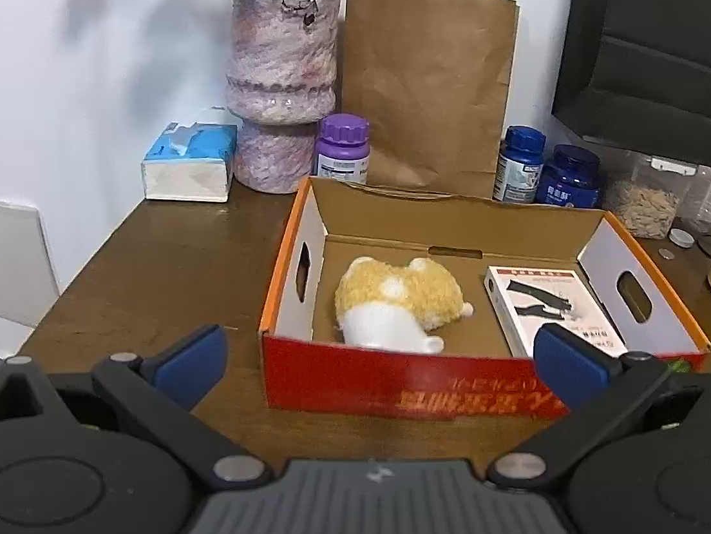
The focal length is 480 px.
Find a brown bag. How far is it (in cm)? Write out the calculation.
Pixel: (425, 57)
Opposite edges: (341, 80), (506, 97)
Span in the image = √((506 - 341)² + (97 - 80)²) = 166 px
Actual span ≈ 20.1 cm
Distance from the camera = focal length · actual span / span in the image = 480 · 20.1 / 166 = 58.1 cm
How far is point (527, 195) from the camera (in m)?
0.61
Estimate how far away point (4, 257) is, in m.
0.78
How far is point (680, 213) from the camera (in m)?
0.68
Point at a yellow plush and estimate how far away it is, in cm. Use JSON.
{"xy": [386, 307], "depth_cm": 33.3}
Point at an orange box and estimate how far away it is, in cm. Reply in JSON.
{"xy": [339, 222], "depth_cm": 48.5}
